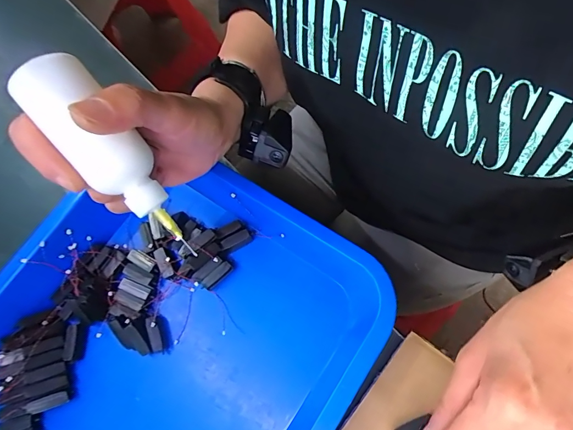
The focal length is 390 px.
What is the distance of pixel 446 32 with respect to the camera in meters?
0.206

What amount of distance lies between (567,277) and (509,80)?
0.124 m

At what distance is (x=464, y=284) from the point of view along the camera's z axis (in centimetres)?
45.8

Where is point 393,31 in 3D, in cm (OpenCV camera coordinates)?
(6.6, -11.2, 23.4)

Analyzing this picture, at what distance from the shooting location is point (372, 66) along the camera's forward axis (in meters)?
0.259

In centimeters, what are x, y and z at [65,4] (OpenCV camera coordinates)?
(-43.4, -41.6, 81.3)

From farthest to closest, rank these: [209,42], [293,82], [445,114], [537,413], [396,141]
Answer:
[209,42] → [293,82] → [396,141] → [445,114] → [537,413]

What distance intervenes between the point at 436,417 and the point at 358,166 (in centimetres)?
24.5

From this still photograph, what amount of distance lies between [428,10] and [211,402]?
0.304 metres

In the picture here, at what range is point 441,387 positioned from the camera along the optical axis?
10.39 inches

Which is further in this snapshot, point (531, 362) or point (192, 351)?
point (192, 351)

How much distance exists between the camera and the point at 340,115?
0.333 m

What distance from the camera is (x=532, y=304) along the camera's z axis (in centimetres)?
22.0

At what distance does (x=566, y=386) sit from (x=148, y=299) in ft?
0.957

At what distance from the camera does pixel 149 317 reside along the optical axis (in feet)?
1.050

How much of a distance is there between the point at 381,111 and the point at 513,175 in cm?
9.9

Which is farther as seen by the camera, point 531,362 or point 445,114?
point 445,114

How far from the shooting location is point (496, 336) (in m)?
0.219

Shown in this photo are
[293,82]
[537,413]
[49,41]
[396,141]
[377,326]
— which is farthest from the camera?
[49,41]

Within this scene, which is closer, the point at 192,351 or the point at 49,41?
the point at 192,351

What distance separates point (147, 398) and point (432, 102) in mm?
303

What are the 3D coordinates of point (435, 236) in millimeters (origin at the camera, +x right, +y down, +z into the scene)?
(162, 23, 412)

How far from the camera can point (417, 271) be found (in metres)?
0.454
